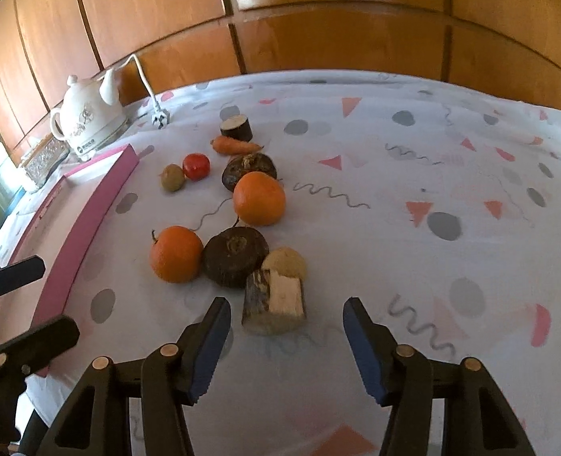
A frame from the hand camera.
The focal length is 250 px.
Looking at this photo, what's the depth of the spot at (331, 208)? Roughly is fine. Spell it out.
one hundred ninety-two millimetres
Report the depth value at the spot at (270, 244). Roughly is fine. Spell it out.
one hundred seventy-seven millimetres
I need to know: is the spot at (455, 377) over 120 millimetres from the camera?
no
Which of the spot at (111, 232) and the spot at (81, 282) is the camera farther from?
the spot at (111, 232)
